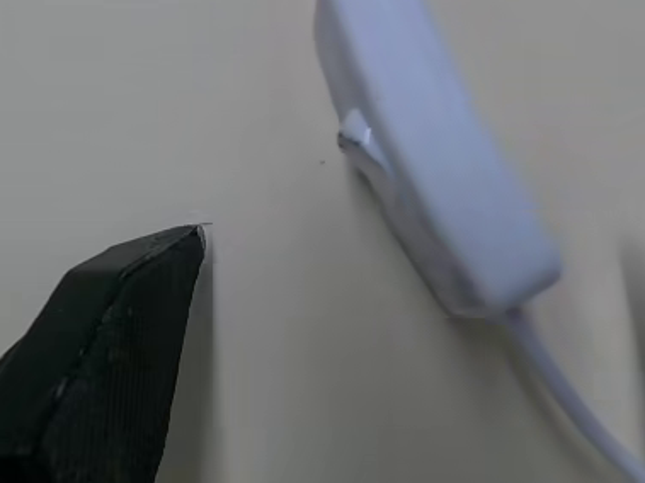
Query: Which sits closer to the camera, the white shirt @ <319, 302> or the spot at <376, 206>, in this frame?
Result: I can't see the white shirt here.
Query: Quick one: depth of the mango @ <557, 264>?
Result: There isn't a mango in this view.
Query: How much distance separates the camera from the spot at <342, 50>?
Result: 93 millimetres
